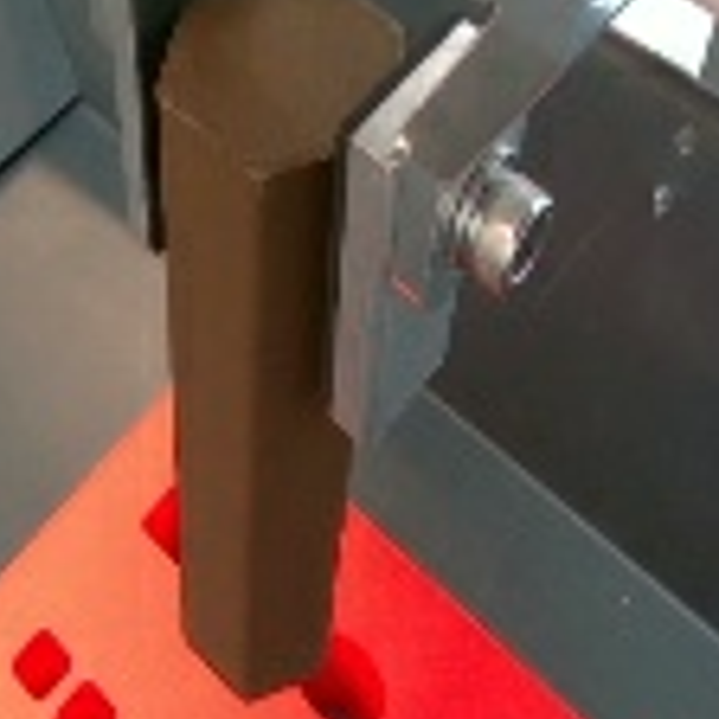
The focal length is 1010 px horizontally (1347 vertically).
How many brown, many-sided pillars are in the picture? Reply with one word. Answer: One
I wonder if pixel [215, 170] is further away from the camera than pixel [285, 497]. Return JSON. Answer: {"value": false}
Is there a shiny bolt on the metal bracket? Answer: Yes, there is.
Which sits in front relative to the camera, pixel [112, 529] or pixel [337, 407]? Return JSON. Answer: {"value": "pixel [337, 407]"}
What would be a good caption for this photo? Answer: A brown faceted column stands beside a metal bracket above a bright red and orange surface.
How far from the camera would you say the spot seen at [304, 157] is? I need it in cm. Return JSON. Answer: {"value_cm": 12.1}
